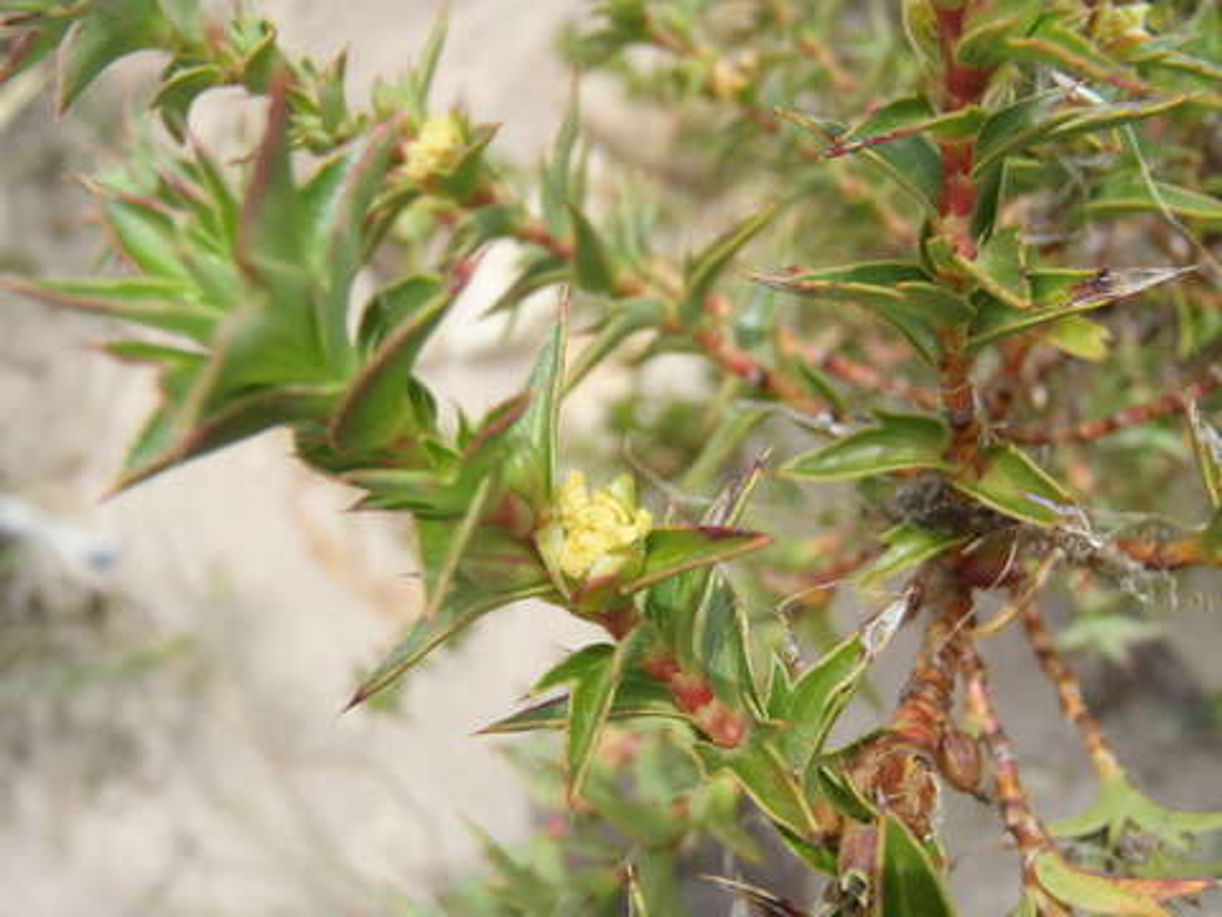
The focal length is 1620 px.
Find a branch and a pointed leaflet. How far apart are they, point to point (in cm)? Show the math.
Branch: at (1065, 686), depth: about 11.7 cm
Pointed leaflet: at (1062, 299), depth: about 9.3 cm
Difference across the image: about 2.7 cm
Depth difference = 11.7 - 9.3 = 2.4 cm
Straight-line distance = sqrt(difference across the image^2 + depth difference^2) = sqrt(2.7^2 + 2.4^2) = 3.6 cm
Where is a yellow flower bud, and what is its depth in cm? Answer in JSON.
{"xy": [594, 528], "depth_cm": 8.6}
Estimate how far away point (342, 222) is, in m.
0.07
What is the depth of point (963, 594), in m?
0.11
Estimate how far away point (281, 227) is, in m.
0.07
